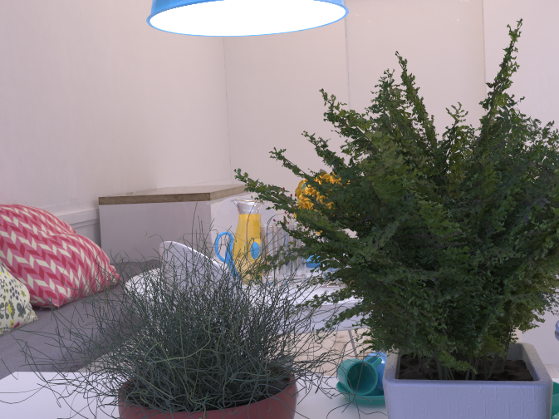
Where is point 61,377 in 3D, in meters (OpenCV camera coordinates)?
(-0.42, 0.32, 1.42)

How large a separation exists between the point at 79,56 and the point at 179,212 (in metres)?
1.02

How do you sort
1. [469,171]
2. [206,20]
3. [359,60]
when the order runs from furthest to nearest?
[359,60] → [206,20] → [469,171]

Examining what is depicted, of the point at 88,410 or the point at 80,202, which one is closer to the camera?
the point at 88,410

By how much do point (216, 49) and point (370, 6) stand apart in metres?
1.49

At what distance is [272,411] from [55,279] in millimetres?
2074

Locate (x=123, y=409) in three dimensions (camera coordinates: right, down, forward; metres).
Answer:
(-0.20, 0.25, 0.93)

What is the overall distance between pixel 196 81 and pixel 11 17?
9.13ft

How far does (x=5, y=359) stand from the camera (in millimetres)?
2107

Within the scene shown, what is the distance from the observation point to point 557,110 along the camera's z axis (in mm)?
6434

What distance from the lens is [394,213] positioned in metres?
0.74

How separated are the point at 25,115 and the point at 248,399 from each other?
9.55ft

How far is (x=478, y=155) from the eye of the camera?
0.74 meters

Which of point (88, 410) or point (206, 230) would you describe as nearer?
point (88, 410)

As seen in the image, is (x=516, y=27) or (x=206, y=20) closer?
(x=206, y=20)

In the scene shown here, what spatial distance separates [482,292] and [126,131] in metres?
4.13

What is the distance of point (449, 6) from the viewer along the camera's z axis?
667 centimetres

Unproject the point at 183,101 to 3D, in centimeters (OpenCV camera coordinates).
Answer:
(-75, -85, 577)

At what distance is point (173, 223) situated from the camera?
4043 millimetres

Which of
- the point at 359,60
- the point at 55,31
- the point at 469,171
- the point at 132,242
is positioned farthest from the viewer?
the point at 359,60

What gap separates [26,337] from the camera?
2.34 m

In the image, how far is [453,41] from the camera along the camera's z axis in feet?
21.9

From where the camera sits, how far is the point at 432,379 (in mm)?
790
